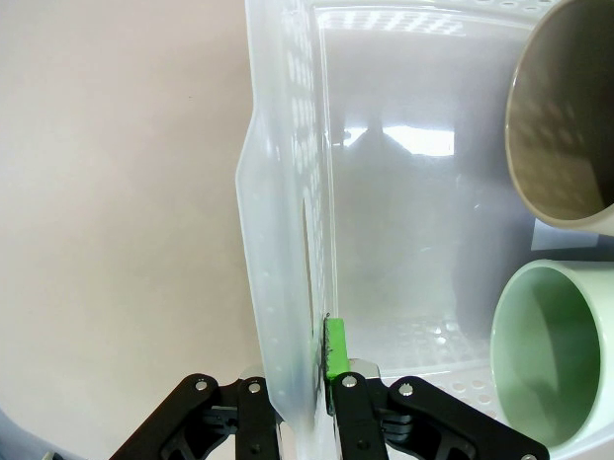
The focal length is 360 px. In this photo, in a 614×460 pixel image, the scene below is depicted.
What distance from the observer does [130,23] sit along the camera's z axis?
0.480 ft

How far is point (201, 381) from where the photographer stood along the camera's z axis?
0.313ft

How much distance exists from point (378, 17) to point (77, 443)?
461 millimetres

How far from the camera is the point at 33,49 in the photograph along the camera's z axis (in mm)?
154

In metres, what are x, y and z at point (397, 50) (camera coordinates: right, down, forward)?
(0.040, -0.079, 0.140)

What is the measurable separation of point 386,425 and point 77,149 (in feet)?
0.670

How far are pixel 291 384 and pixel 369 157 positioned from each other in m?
0.104

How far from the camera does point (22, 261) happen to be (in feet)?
0.683

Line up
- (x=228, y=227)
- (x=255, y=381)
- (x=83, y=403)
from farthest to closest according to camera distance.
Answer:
1. (x=83, y=403)
2. (x=228, y=227)
3. (x=255, y=381)

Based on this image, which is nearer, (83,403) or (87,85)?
(87,85)

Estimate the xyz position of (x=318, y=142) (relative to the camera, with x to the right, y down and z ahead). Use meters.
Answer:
(0.005, -0.038, 0.151)

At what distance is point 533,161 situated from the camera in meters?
0.141

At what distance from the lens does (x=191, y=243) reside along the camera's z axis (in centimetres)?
18.5

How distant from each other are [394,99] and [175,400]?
142 millimetres

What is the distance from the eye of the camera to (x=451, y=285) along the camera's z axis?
0.560 feet

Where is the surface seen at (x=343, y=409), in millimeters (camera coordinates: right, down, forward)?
(10, 47, 86)

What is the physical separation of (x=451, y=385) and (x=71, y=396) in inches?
12.37

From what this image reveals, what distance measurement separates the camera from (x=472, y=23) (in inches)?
5.25

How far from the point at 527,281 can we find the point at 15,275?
346mm

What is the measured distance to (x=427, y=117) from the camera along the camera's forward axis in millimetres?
147

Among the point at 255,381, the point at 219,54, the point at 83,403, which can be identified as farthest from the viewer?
the point at 83,403

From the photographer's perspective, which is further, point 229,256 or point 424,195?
point 229,256

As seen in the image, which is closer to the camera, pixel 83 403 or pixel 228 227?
pixel 228 227
